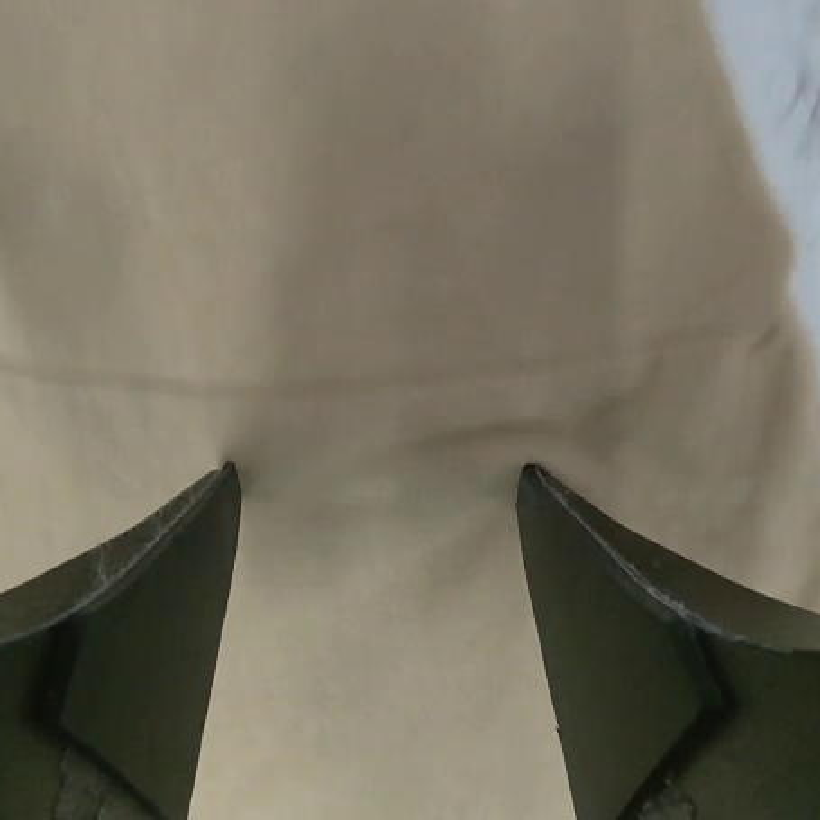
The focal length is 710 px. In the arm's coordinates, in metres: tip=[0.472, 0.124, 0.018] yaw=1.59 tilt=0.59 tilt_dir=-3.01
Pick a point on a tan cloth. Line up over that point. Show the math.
Tan cloth: at (375, 229)
Going straight down, the gripper lands at: (378, 478)
Offset right in the image ≈ 0.001 m
Offset up in the image ≈ 0.053 m
Image right, in the arm's axes = (cos(yaw), sin(yaw)) = (cos(1.59), sin(1.59)) = (-0.019, 1.000)
Image up, in the arm's axes = (-sin(yaw), cos(yaw)) = (-1.000, -0.019)
Move = offset right × image right + offset up × image up = 0.001 × (-0.019, 1.000) + 0.053 × (-1.000, -0.019) = (-0.053, 0.000) m
New position = tip + move = (0.472, 0.124) + (-0.053, 0.000) = (0.419, 0.124) m
Length of the move = √((-0.053)² + 0.000²) = 0.053 m
Lined up to begin with (within 0.02 m)? 0.053 ≥ 0.02, so no
